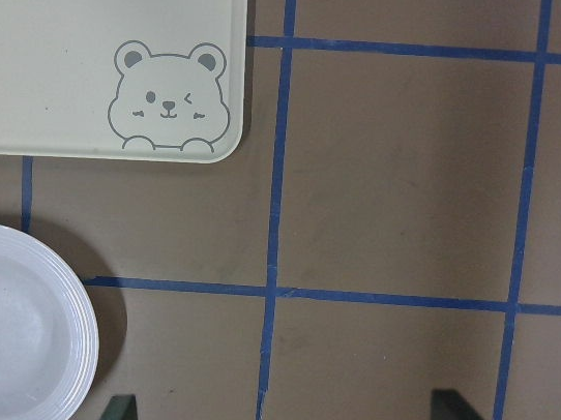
If someone accidentally deleted half the image and the part of the tray at pixel (115, 69) vanished, which half went, right or left? -> left
Should the camera pan left to bring the round plate at pixel (5, 332) to the centre of the shot? -> yes
Which way should a virtual pan shift the view, left or right, so that the round plate at pixel (5, 332) drifts toward the edge? -> right
